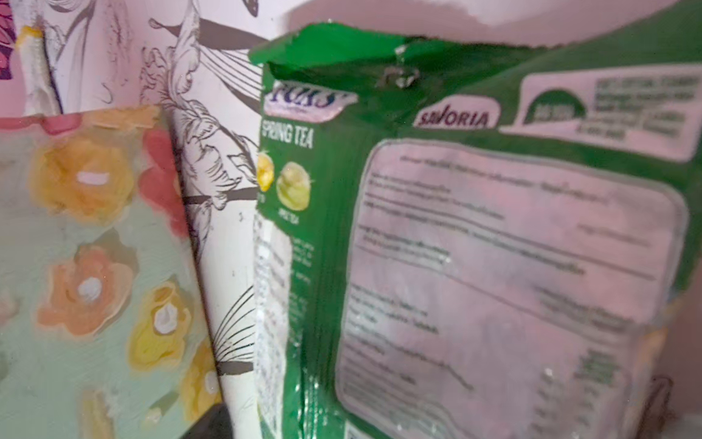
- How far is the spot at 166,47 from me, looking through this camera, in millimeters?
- 224 mm from the camera.
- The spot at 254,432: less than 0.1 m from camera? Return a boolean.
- false
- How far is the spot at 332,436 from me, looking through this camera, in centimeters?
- I'd say 10 cm.
